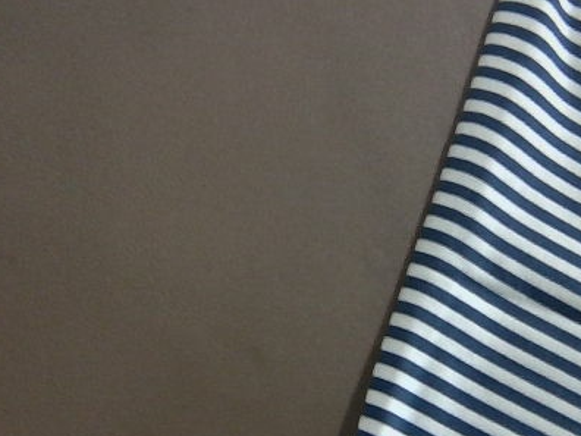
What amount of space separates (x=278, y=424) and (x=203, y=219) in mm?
52

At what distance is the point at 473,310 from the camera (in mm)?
164

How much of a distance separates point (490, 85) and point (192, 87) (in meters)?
0.075

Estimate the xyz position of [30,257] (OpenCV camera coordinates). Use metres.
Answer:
(-0.061, 0.009, 0.159)

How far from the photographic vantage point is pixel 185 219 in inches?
6.45

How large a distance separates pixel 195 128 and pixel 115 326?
5.1cm

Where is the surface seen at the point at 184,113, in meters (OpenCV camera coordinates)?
(-0.026, -0.025, 0.168)

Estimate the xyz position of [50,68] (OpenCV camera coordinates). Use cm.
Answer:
(-5.8, -3.6, 16.7)

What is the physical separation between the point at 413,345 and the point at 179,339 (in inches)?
2.17

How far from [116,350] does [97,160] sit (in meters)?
0.045

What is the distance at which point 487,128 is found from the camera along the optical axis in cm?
17.1

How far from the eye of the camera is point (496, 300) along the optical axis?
165 millimetres

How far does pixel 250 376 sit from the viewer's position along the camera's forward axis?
159 mm

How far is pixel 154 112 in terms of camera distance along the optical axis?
6.58 inches

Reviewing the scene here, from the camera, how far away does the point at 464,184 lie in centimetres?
16.8

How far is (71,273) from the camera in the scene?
0.160m

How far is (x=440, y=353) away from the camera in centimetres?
16.2
